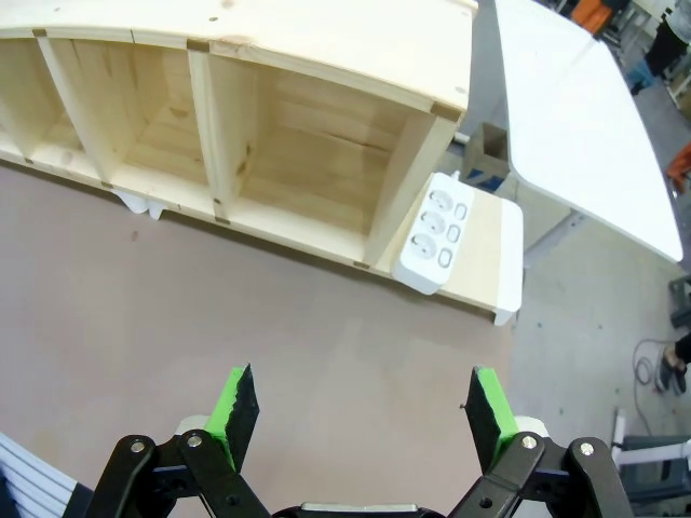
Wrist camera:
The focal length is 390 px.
- Estimate depth: the white power strip.
- 483mm.
- Tell me how wide the white power strip is.
- 69mm.
